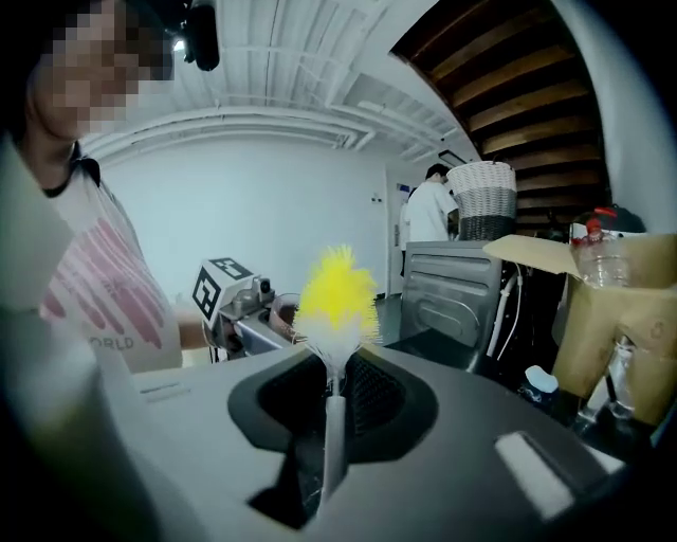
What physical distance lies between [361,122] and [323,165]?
74.3cm

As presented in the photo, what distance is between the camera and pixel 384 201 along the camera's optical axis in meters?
2.279

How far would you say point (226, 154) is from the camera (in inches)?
57.12

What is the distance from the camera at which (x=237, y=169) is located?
1.531m

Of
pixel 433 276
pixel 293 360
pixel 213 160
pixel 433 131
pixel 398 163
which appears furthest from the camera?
pixel 398 163

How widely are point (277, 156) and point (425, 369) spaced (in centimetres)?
228.2

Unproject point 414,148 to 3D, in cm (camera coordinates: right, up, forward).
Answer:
(117.6, 182.8, 203.8)

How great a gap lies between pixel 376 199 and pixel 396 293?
152.8 centimetres

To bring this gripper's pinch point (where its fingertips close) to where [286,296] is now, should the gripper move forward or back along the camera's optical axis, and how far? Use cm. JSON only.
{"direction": "forward", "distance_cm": 14.8}

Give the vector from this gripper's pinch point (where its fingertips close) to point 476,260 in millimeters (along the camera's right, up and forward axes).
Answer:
(543, 71, 404)

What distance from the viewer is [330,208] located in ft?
6.538

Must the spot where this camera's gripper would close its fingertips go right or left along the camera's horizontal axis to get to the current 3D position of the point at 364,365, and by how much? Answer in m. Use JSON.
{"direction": "right", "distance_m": 0.021}

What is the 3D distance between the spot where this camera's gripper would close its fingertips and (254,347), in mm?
99

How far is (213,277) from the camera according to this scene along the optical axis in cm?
16.0

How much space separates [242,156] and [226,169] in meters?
0.253

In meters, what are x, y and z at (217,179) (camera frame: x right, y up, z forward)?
(-1.413, 1.001, 1.460)

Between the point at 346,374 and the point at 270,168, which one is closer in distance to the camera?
the point at 346,374

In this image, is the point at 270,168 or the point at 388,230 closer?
the point at 270,168

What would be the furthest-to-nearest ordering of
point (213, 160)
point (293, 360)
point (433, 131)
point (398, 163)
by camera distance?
point (398, 163) → point (433, 131) → point (213, 160) → point (293, 360)

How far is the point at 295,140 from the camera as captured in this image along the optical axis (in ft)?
5.644

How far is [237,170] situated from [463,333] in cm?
243.8

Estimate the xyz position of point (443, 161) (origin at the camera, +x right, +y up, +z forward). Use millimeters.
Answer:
(1863, 1852, 2244)

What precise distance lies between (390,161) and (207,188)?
2.622 meters

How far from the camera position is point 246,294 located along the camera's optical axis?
189 mm

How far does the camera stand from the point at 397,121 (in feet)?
4.952

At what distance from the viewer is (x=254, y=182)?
1625 millimetres

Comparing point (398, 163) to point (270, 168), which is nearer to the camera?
point (270, 168)
